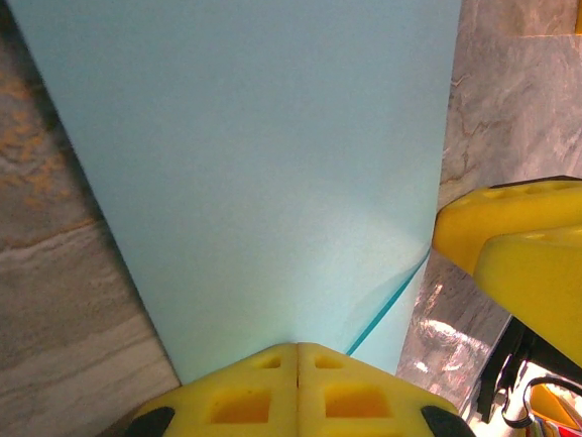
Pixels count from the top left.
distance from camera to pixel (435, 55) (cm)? 10.8 cm or so.
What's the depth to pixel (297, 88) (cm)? 7.2 cm.
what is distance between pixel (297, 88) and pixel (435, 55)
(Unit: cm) Just about 5.7 cm.
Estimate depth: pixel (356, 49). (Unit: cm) 8.2 cm from the camera.
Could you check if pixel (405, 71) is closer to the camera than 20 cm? yes
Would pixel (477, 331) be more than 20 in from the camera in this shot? no
